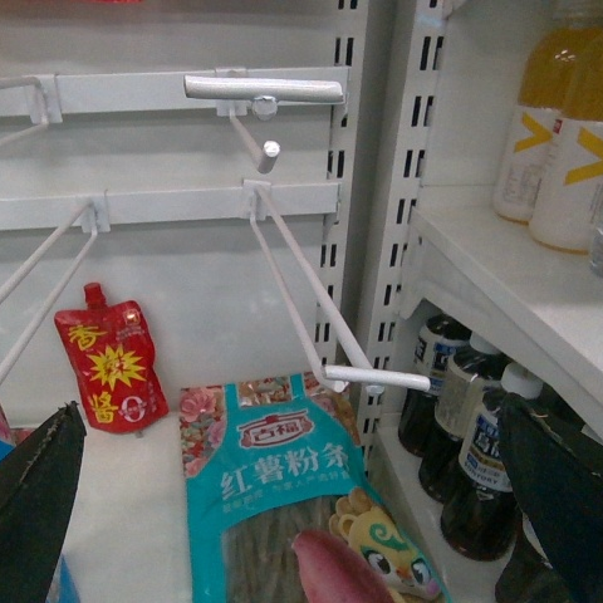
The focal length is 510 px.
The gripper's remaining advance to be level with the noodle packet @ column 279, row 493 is 22.5 centimeters.
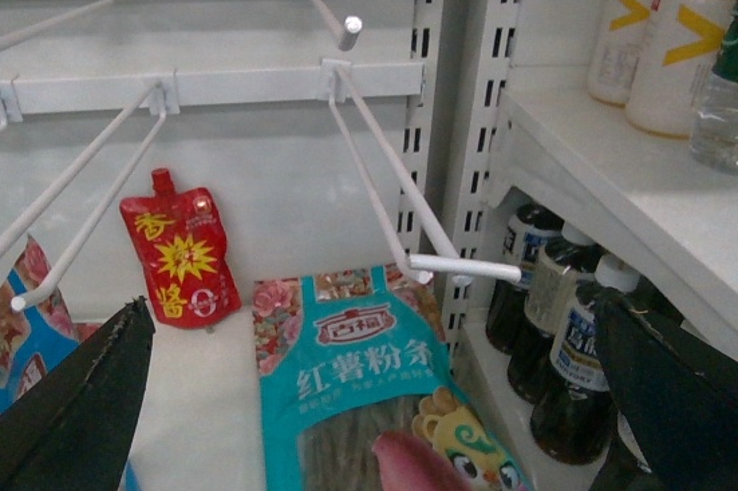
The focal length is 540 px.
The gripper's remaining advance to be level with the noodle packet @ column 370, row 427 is 19.4 centimeters.
